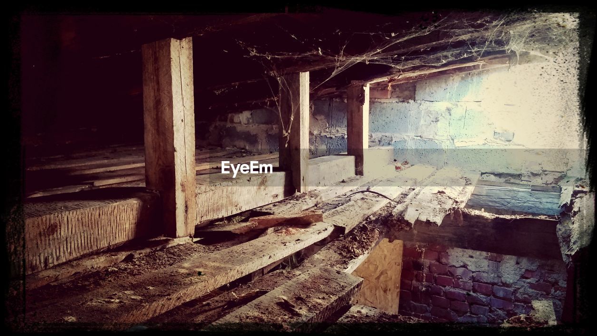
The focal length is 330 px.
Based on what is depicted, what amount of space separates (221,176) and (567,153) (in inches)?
199

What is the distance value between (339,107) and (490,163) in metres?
2.53

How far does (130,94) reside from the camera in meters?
3.45

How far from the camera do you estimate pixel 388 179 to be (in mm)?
4255

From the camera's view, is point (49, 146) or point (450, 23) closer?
point (450, 23)

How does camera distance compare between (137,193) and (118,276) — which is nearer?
(118,276)

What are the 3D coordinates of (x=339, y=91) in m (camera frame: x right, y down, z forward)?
(0.61, -1.13, 4.99)

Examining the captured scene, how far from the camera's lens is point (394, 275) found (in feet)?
14.3

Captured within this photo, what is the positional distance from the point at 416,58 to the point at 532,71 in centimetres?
292

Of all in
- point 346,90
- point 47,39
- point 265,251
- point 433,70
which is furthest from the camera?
point 346,90

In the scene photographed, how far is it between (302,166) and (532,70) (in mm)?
3973

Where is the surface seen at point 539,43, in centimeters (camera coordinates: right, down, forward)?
(194, -100, 268)

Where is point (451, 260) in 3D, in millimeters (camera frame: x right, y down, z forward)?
(1846, 1115, 4023)

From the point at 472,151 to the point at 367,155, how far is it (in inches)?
80.3

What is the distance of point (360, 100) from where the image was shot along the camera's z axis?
4166 millimetres

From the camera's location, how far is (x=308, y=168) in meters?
3.29

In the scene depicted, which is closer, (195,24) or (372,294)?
(195,24)

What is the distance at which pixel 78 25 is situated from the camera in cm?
200

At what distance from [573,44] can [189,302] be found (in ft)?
10.0

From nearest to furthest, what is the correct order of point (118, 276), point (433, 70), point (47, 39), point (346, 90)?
point (118, 276), point (47, 39), point (433, 70), point (346, 90)

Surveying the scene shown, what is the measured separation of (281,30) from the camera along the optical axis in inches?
85.4

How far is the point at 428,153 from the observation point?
5518mm

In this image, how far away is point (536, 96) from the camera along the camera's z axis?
190 inches
